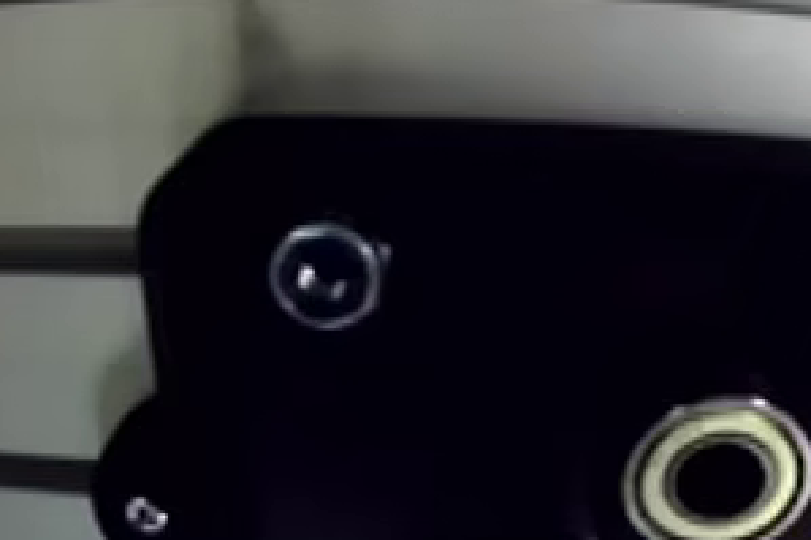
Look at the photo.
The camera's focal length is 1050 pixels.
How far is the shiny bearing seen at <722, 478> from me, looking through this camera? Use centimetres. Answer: Approximately 18.1 centimetres.
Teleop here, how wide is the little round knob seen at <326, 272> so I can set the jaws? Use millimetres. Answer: Approximately 18 millimetres.
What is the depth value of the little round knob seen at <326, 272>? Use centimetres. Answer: Approximately 15.8 centimetres.
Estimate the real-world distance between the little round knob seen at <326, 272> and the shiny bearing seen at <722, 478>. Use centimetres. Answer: Approximately 7.7 centimetres.
